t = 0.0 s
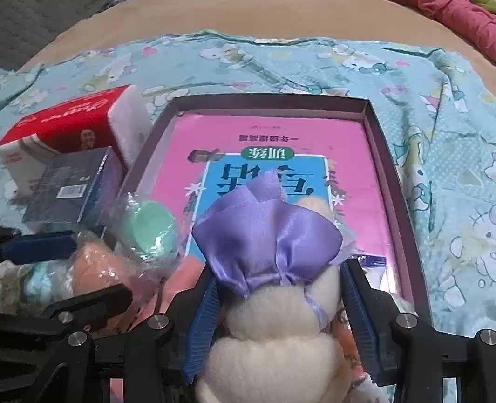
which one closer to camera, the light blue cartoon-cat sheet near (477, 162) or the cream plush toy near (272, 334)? the cream plush toy
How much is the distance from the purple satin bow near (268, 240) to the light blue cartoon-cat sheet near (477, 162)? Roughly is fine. 293 millimetres
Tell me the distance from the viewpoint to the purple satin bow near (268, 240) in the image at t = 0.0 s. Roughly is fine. 104 millimetres
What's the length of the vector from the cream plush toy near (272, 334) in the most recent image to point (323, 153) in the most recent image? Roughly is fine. 215 millimetres
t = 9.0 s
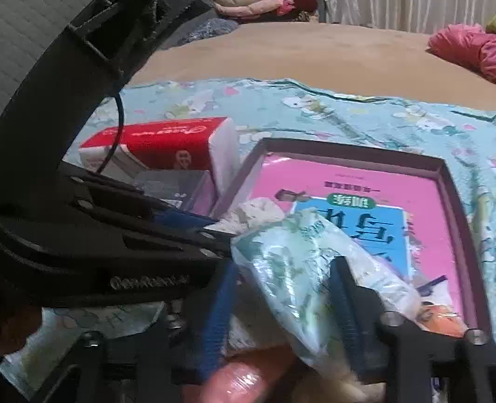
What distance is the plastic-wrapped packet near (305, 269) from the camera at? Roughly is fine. 117 millimetres
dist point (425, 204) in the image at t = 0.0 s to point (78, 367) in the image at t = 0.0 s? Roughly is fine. 247 millimetres
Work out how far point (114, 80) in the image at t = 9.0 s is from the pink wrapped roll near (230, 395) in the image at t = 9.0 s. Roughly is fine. 145 millimetres
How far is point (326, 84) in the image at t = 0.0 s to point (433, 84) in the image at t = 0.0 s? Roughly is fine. 186 millimetres
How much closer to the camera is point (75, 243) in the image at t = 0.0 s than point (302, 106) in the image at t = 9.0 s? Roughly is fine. 331 millimetres
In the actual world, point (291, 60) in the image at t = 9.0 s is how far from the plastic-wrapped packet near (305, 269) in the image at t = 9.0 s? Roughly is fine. 793 millimetres
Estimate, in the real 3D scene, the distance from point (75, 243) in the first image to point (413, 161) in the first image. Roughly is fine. 289 millimetres
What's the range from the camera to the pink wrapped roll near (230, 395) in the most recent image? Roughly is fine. 123 millimetres
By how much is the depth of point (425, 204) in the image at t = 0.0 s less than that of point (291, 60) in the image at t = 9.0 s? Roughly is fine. 562 millimetres
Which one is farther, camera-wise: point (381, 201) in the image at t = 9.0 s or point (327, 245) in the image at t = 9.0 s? point (381, 201) in the image at t = 9.0 s
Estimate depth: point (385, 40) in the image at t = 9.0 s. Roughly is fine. 1051 millimetres
